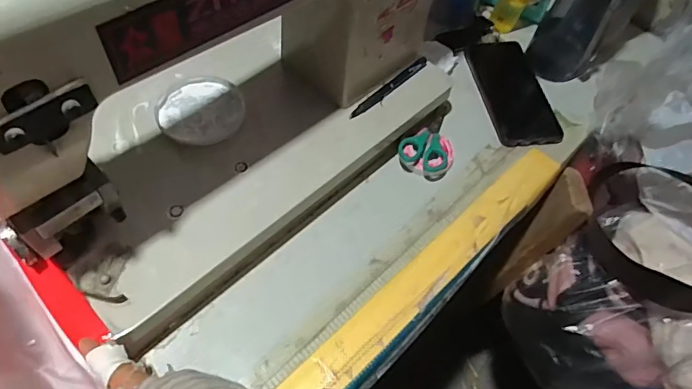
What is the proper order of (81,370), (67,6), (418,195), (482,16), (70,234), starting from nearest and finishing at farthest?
1. (67,6)
2. (81,370)
3. (70,234)
4. (418,195)
5. (482,16)

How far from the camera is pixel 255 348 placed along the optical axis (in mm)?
434

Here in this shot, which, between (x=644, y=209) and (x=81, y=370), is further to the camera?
(x=644, y=209)

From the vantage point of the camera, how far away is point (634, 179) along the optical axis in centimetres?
61.2

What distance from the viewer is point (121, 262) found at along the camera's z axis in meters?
0.40

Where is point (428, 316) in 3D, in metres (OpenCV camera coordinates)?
(0.079, 0.117, 0.469)

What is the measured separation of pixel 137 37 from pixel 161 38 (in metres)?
0.02

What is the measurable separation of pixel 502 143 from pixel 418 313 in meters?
0.24

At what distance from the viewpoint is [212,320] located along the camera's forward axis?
44.0 cm

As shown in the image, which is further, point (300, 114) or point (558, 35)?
point (558, 35)

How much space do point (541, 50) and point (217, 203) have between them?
1.565 ft

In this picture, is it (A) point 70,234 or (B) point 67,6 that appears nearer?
(B) point 67,6

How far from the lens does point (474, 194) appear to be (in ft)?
1.78

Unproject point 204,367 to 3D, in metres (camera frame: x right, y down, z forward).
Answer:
(-0.126, 0.153, 0.421)

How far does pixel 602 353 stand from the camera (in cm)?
59.4

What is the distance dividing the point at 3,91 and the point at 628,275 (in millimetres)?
602

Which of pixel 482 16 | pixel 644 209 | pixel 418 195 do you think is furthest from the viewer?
pixel 482 16

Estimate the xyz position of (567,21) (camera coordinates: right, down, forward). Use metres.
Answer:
(0.288, -0.226, 0.635)

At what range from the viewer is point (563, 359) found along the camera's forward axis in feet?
1.91

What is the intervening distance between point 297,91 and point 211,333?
27.0 cm

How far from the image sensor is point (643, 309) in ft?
1.80

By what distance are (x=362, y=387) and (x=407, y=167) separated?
0.790ft

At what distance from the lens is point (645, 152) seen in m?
0.61
